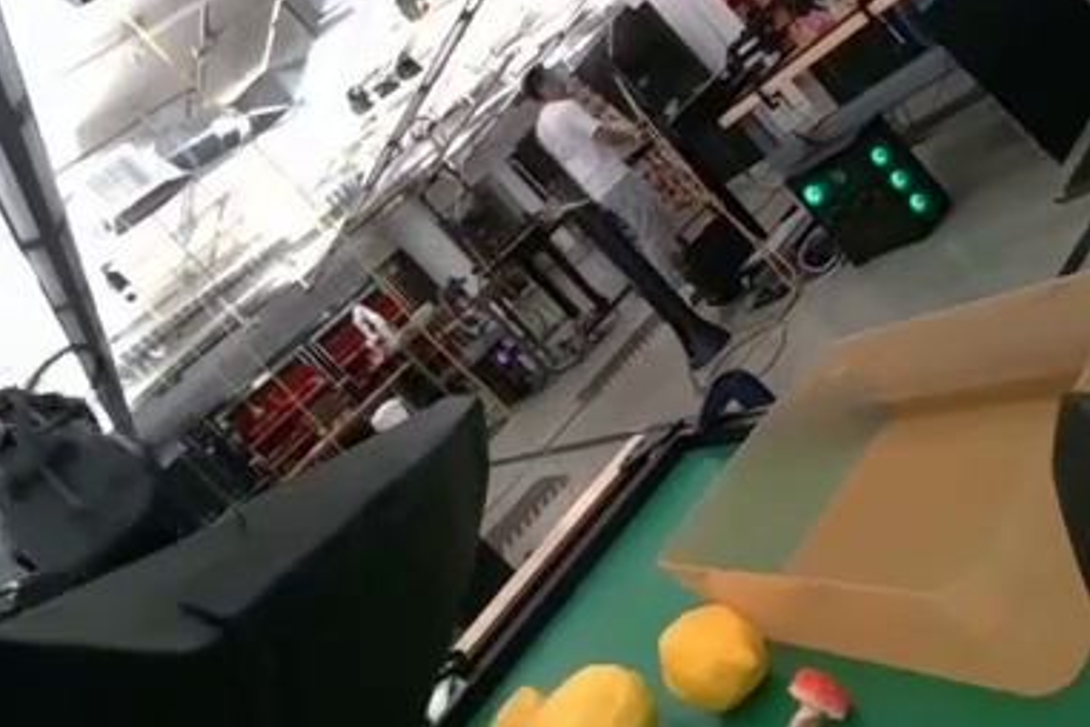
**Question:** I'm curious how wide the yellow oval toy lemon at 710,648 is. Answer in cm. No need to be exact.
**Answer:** 5 centimeters

